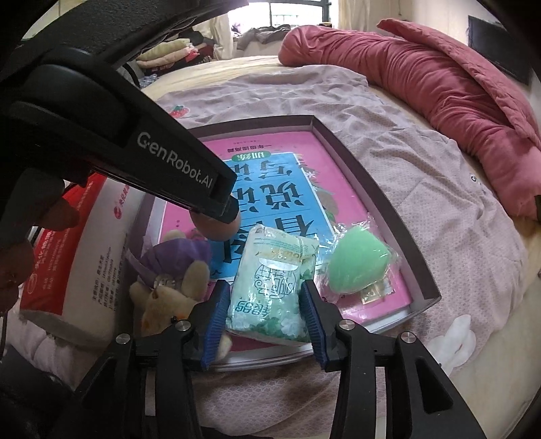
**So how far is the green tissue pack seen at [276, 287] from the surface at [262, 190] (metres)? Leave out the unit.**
0.129

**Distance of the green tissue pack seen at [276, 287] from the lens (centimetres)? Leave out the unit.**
11.6

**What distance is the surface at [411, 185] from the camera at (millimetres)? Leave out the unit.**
209

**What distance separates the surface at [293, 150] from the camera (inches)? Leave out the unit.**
10.7

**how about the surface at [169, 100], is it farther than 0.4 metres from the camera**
Yes.

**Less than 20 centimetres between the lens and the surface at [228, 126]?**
No.

